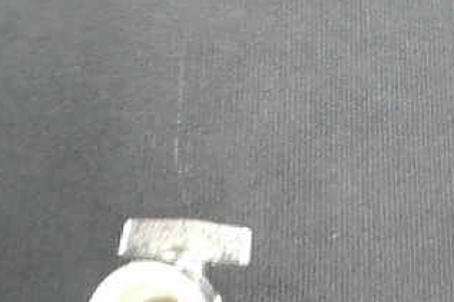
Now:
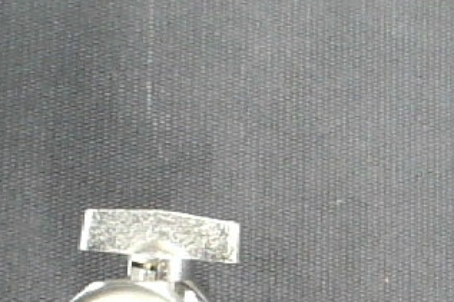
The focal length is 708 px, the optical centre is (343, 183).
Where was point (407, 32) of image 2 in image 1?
[389, 99]
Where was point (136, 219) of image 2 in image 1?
[167, 227]
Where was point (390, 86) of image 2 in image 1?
[376, 141]
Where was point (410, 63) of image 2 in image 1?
[392, 123]
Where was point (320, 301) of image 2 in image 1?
out of view
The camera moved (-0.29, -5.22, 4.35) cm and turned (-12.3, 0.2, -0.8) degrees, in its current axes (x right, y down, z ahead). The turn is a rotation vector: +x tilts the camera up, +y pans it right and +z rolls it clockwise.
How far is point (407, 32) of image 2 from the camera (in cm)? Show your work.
Match in image 1: (389, 99)
Lens distortion: small
Without the rotation = (389, 99) rotated by (12.3, -0.2, 0.8) degrees = (391, -61)
Disparity in y = -61 − 32 = -93 px
Pixels from centre = -61 − 183 = -244 px
Depth = (focal length × move down − pixels from centre × move ahead) ÷ disparity = (708 × (-5.22) − (-244) × 4.35) ÷ (-93) = (-3695.76 − (-1061.4)) ÷ (-93) = -2634.36 ÷ (-93) = 28.3 cm
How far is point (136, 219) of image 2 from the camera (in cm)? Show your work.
Match in image 1: (167, 227)
Lens distortion: small
Without the rotation = (167, 227) rotated by (12.3, -0.2, 0.8) degrees = (163, 72)
Disparity in y = 72 − 219 = -147 px
Pixels from centre = 72 − 183 = -111 px
Depth = (focal length × move down − pixels from centre × move ahead) ÷ disparity = (708 × (-5.22) − (-111) × 4.35) ÷ (-147) = (-3695.76 − (-482.85)) ÷ (-147) = -3212.91 ÷ (-147) = 21.9 cm
